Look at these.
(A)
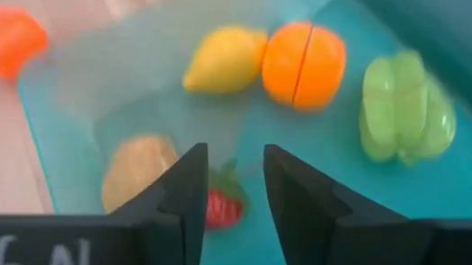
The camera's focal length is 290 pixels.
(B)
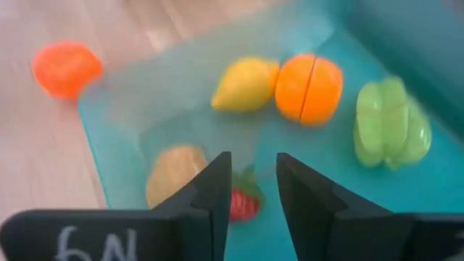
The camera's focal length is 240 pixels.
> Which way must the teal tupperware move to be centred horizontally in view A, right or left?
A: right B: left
B: left
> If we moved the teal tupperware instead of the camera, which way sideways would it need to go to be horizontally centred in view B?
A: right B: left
B: left
